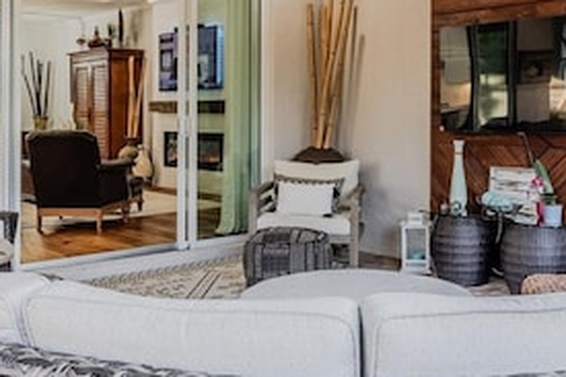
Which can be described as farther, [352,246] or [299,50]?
[299,50]

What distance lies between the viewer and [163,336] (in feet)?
3.98

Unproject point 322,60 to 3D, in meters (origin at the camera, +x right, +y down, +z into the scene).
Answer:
(0.35, -1.14, 6.21)

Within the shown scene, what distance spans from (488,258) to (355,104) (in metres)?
2.03

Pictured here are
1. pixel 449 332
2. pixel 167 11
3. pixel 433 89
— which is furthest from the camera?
pixel 167 11

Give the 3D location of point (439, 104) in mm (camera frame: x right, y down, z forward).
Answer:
(1235, -666, 5460)

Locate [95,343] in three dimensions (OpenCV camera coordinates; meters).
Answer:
(-0.31, 0.25, 1.26)

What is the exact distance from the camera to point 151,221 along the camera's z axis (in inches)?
303

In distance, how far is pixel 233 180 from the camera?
20.0 ft

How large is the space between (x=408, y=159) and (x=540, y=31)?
1.55m

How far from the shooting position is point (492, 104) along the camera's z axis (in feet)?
16.4

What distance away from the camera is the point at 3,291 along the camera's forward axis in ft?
4.54

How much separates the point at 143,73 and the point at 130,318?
8608 millimetres

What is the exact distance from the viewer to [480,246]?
468 centimetres

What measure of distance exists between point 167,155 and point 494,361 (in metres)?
8.47

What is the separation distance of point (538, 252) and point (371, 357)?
11.4 ft

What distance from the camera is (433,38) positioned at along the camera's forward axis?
5472 mm

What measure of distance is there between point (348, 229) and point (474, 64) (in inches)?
60.3

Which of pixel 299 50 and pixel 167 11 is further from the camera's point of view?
pixel 167 11

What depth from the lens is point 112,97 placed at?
9.46 m

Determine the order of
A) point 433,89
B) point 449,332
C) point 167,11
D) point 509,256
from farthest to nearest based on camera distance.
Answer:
point 167,11, point 433,89, point 509,256, point 449,332

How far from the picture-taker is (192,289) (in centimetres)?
478
